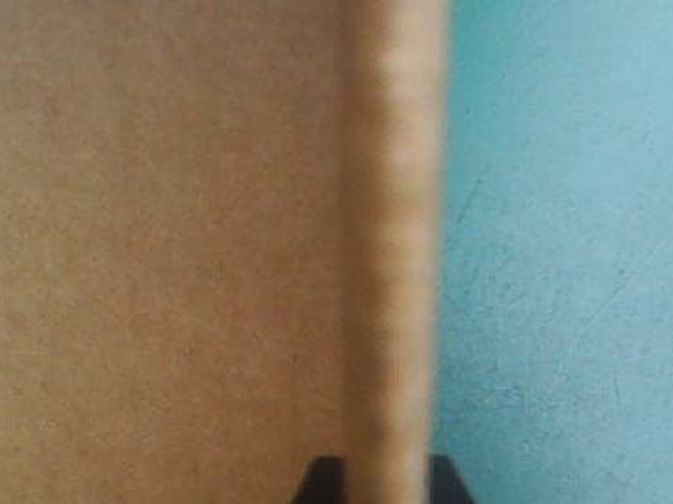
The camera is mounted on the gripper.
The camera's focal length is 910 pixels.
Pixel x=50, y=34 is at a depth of 150 millimetres.
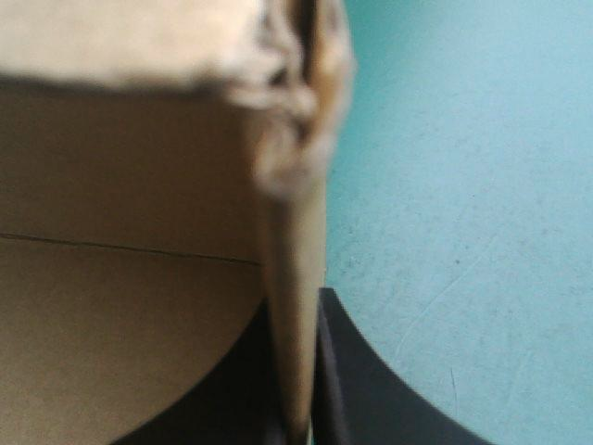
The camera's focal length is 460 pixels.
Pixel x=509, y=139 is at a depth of 261 millimetres.
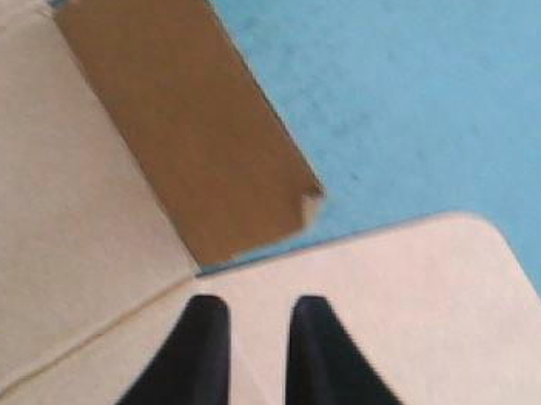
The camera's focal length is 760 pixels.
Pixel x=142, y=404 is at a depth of 87 millimetres.
